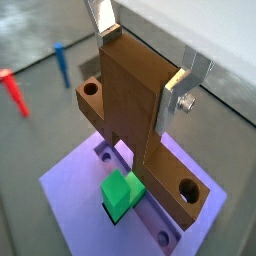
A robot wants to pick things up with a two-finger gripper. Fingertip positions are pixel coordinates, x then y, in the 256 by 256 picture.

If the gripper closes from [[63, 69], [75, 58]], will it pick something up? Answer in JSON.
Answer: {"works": false, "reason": "misses"}

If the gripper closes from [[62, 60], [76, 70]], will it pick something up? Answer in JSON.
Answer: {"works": false, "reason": "finger_hits_object"}

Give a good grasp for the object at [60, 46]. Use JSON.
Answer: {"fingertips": [[53, 61], [69, 57]]}

